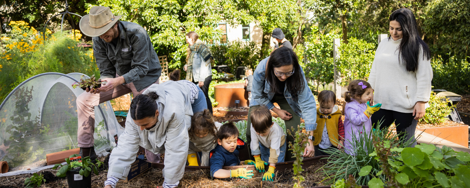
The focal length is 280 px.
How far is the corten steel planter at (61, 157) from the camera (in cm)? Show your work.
Edge pixels: (46, 158), (79, 152)
Actual span ≈ 36.1 cm
Apparent span = √((79 - 46)² + (158 - 152)²) = 34 px
Distance = focal length × actual span / apparent span = 280 × 36.1 / 34 = 297.3 cm
